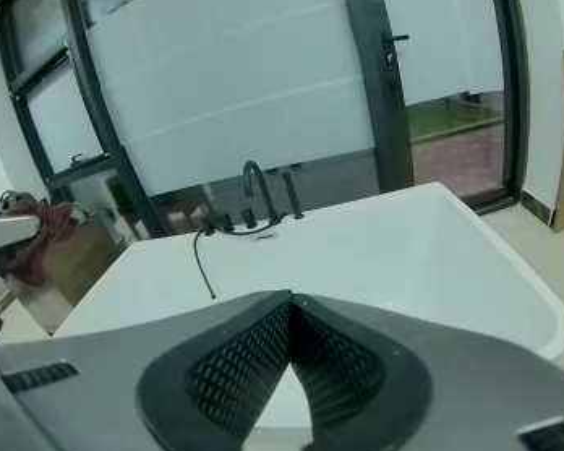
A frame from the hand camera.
Which is nearest the camera out of point column 386, row 159 and the tub at pixel column 448, row 249?
Looking at point column 386, row 159 and the tub at pixel column 448, row 249, what sits nearer the lens is the tub at pixel column 448, row 249.
If you stretched a string from point column 480, row 117 straight to the tub at pixel column 448, row 249, how long would it be? Measure in millimeters.
Between point column 480, row 117 and the tub at pixel column 448, row 249, the distance is 884 millimetres.
In the actual world, point column 226, row 140 is how far from point column 196, row 83? Measure in millimeters.
The distance separating point column 226, row 140 and point column 196, row 83 is roughly 351 millimetres.
